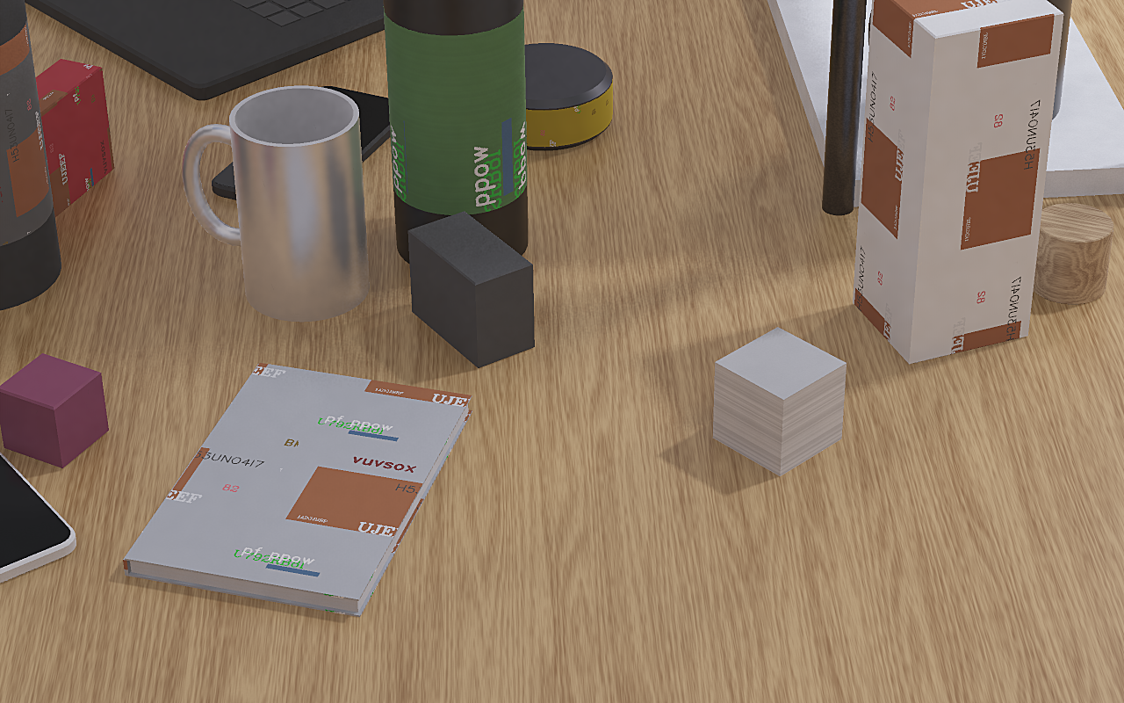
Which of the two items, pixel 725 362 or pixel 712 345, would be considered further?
pixel 712 345

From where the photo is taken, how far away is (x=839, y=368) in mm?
1241

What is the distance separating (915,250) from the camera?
4.227 feet

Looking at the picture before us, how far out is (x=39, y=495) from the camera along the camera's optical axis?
48.12 inches

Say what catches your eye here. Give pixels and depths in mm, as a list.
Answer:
- box (954, 170): 1267 mm
- cylinder (1073, 253): 1355 mm

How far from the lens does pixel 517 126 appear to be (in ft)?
4.51

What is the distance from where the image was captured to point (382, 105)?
5.118 feet

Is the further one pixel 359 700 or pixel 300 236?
pixel 300 236

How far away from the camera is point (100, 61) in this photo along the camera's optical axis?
5.353 ft

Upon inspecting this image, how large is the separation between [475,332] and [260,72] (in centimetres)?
36.7

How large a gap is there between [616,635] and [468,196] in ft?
1.07

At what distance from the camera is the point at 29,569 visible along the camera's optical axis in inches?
46.56

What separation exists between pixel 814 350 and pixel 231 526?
0.30m

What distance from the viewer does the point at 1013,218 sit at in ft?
4.26

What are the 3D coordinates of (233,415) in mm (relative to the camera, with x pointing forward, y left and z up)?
(1274, 168, -33)

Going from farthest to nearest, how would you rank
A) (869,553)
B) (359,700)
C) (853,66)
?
(853,66)
(869,553)
(359,700)

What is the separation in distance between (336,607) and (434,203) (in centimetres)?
30.2

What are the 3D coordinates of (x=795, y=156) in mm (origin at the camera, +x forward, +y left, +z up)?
(1516, -142, 118)
